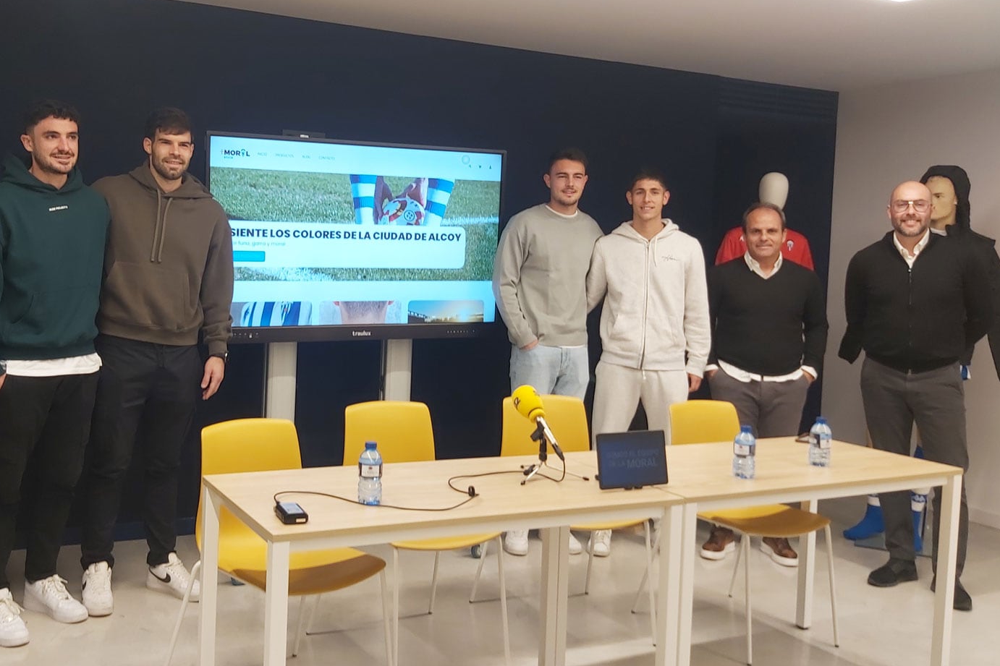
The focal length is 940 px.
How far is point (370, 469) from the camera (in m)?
2.535
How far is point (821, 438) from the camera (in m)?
3.188
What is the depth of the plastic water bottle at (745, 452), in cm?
299.0
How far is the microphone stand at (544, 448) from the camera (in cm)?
289.1
